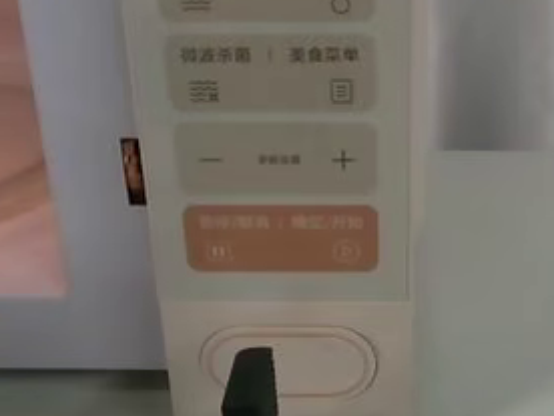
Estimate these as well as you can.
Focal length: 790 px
From the viewpoint of this photo, point 127,308 is 27 cm away.
In camera coordinates, point 384,328 has a depth of 26 cm.
The 3D distance between point 434,266 and point 384,328 comes to 13 cm.
Behind point 207,350, at a greater camera distance, sits point 434,266, by 12 cm.
Along the camera's viewing axis, point 528,268 is 38 cm out.
